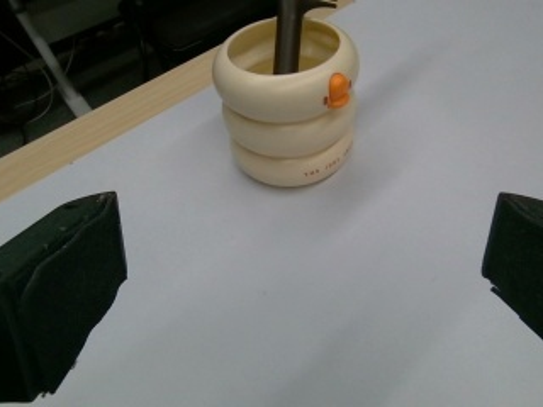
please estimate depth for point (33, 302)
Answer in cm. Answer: 6.2 cm
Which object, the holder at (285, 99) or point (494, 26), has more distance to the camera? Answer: point (494, 26)
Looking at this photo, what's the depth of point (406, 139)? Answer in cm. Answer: 31.9 cm
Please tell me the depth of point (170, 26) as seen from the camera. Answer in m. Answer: 1.008 m
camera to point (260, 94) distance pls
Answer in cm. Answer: 23.1 cm
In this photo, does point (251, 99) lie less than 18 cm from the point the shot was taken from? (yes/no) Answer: no
